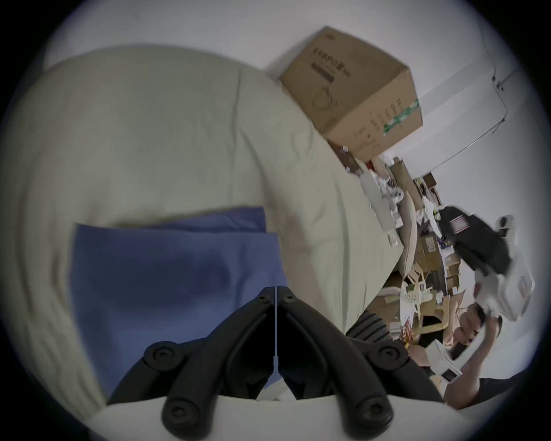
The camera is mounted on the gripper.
### The spot at pixel [398, 222]: more than 55 in from the lens or not? Return a boolean.
false

### Camera distance of the spot at pixel [183, 94]?
9.8 in

### What's nearer the camera in this picture, the spot at pixel [410, 141] or the spot at pixel [141, 168]?
the spot at pixel [141, 168]

